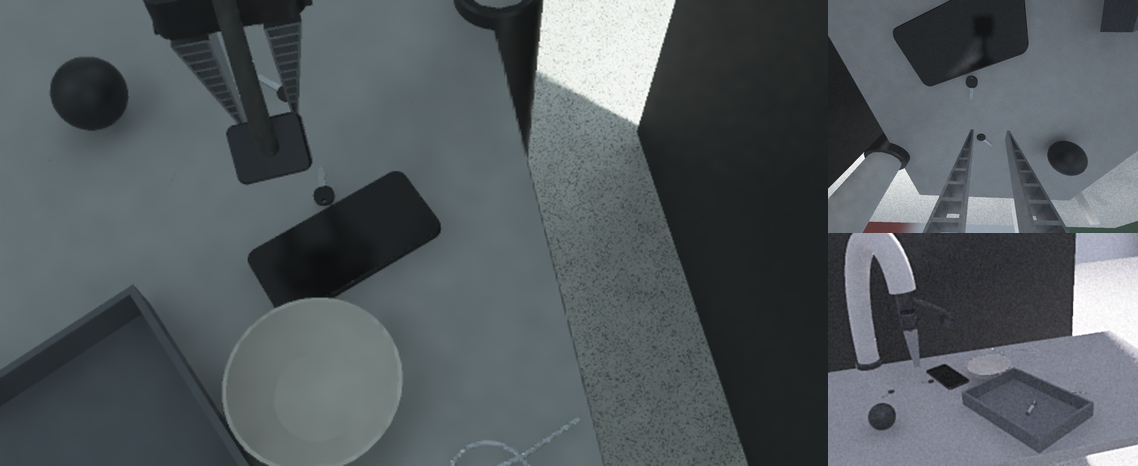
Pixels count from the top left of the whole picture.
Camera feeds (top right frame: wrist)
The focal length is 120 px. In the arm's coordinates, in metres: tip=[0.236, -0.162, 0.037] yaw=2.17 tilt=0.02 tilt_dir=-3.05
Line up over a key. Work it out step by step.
Key: at (971, 84)
Spot straight below the gripper: (987, 101)
Error right in the picture ≈ -0.027 m
Error up in the picture ≈ 0.030 m
Picture right, in the arm's axes = (cos(yaw), sin(yaw)) = (cos(2.17), sin(2.17)) = (-0.564, 0.826)
Picture up, in the arm's axes = (-sin(yaw), cos(yaw)) = (-0.826, -0.564)
Move = error right · picture right + error up · picture up = -0.027 · (-0.564, 0.826) + 0.030 · (-0.826, -0.564) = (-0.010, -0.039) m
New position = tip + move = (0.236, -0.162) + (-0.010, -0.039) = (0.226, -0.201) m
Length of the move = √((-0.010)² + (-0.039)²) = 0.040 m
Lined up to begin with (within 0.02 m)? 0.040 ≥ 0.02, so no
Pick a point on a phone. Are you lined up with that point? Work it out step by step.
Phone: at (963, 37)
Spot straight below the gripper: (987, 101)
Error right in the picture ≈ -0.034 m
Error up in the picture ≈ 0.090 m
Picture right, in the arm's axes = (cos(yaw), sin(yaw)) = (cos(2.17), sin(2.17)) = (-0.564, 0.826)
Picture up, in the arm's axes = (-sin(yaw), cos(yaw)) = (-0.826, -0.564)
Move = error right · picture right + error up · picture up = -0.034 · (-0.564, 0.826) + 0.090 · (-0.826, -0.564) = (-0.055, -0.079) m
New position = tip + move = (0.236, -0.162) + (-0.055, -0.079) = (0.181, -0.241) m
Length of the move = √((-0.055)² + (-0.079)²) = 0.096 m
Lined up (within 0.02 m)? 0.096 ≥ 0.02, so no
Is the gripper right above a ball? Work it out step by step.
Ball: at (1067, 158)
Spot straight below the gripper: (987, 101)
Error right in the picture ≈ 0.147 m
Error up in the picture ≈ -0.082 m
Picture right, in the arm's axes = (cos(yaw), sin(yaw)) = (cos(2.17), sin(2.17)) = (-0.564, 0.826)
Picture up, in the arm's axes = (-sin(yaw), cos(yaw)) = (-0.826, -0.564)
Move = error right · picture right + error up · picture up = 0.147 · (-0.564, 0.826) + (-0.082) · (-0.826, -0.564) = (-0.015, 0.168) m
New position = tip + move = (0.236, -0.162) + (-0.015, 0.168) = (0.221, 0.006) m
Length of the move = √((-0.015)² + 0.168²) = 0.169 m
Lined up (within 0.02 m)? 0.169 ≥ 0.02, so no
